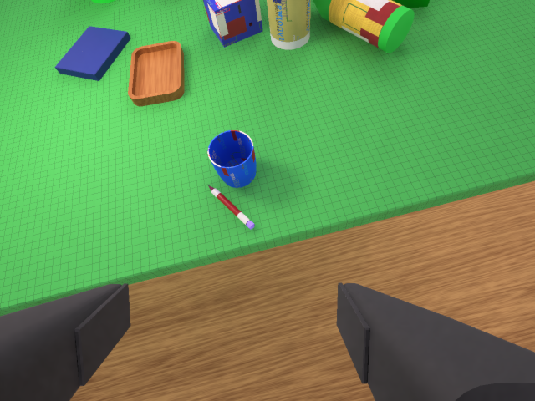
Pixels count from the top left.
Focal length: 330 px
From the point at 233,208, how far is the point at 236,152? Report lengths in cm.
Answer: 8.4 cm
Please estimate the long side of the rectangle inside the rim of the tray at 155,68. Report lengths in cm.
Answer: 11.3 cm
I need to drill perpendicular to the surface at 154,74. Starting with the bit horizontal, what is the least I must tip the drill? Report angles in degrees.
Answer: 90°
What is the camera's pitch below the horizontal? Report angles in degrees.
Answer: 62°
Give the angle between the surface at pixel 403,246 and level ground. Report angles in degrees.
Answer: 0°
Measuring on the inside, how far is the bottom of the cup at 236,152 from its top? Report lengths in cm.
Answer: 5.4 cm
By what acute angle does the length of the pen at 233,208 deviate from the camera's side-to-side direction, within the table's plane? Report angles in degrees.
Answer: 46°
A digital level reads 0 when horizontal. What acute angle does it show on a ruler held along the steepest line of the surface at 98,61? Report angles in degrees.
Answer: 1°
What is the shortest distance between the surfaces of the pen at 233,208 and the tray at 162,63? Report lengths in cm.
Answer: 18.0 cm
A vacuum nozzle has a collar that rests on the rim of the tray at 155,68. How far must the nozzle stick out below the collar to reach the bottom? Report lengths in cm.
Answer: 1.0 cm
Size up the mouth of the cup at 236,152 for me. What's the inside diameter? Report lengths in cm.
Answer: 5.4 cm
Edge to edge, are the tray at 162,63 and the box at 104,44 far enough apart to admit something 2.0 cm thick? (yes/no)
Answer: yes
